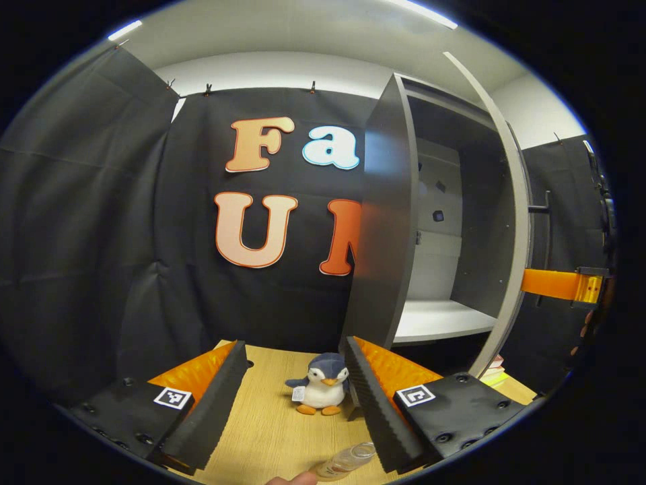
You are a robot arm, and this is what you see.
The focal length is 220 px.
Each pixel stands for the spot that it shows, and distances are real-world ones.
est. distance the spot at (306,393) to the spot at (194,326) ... 0.635 metres
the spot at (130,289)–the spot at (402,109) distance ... 1.015 metres
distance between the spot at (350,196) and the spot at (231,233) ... 0.484 metres
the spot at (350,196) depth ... 0.798 metres
